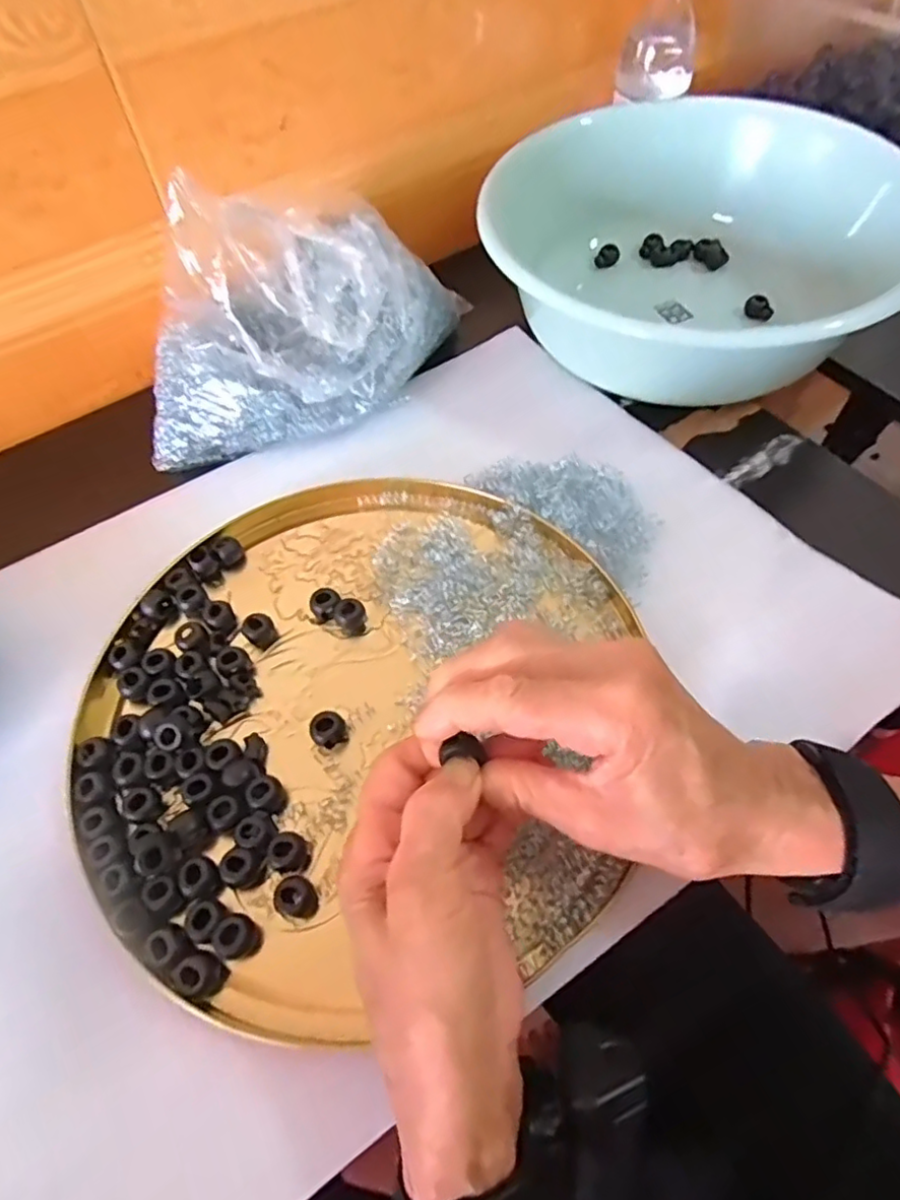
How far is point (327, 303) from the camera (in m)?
0.366
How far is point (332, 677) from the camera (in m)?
0.325
